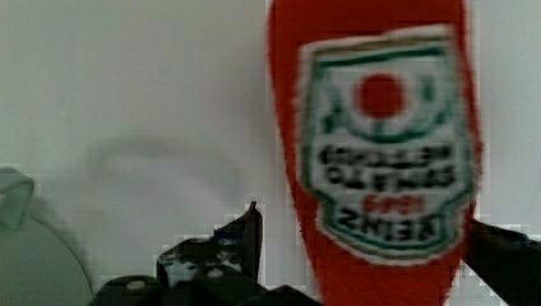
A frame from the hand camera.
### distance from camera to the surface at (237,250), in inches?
4.6 inches

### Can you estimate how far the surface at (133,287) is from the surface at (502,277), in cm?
11.7 centimetres

